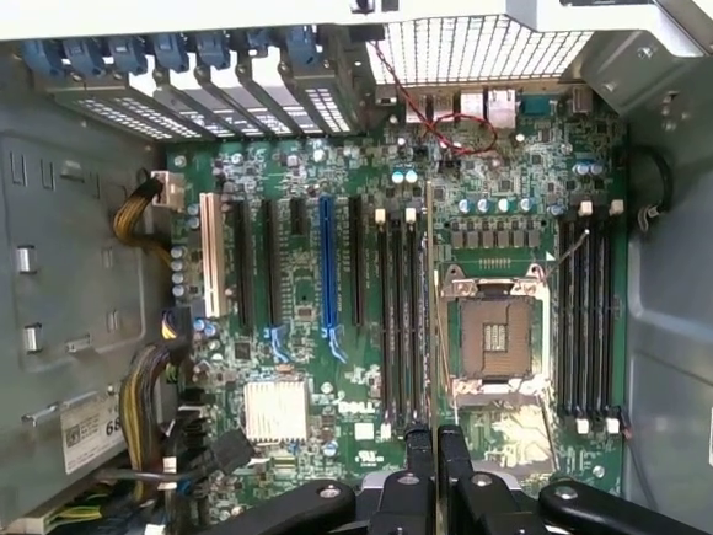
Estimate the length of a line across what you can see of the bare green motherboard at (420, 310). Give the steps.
Physical size ≈ 30.3 cm
Edge pixels: (194, 326), (624, 297)
Size in the image = √((624 - 194)² + (326 - 297)²) = 431 px
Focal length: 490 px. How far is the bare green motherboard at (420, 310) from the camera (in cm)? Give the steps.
Depth = focal length · physical size / size in the image = 490 · 30.3 / 431 = 34.4 cm
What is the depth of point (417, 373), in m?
0.345
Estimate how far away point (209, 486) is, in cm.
36.1
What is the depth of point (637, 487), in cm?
32.1
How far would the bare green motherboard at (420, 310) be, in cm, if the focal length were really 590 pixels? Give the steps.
Depth = focal length · physical size / size in the image = 590 · 30.3 / 431 = 41.5 cm
